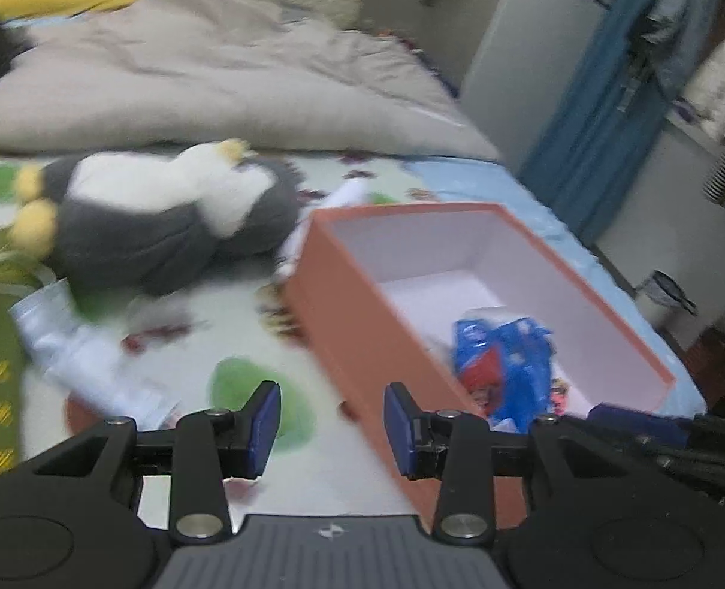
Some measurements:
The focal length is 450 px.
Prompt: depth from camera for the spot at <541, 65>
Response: approximately 200.1 centimetres

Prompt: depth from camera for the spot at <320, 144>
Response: approximately 75.7 centimetres

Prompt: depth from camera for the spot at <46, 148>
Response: approximately 49.7 centimetres

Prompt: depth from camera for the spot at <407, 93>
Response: approximately 117.8 centimetres

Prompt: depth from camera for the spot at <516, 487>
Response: approximately 26.2 centimetres

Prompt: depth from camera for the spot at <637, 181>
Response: approximately 212.0 centimetres

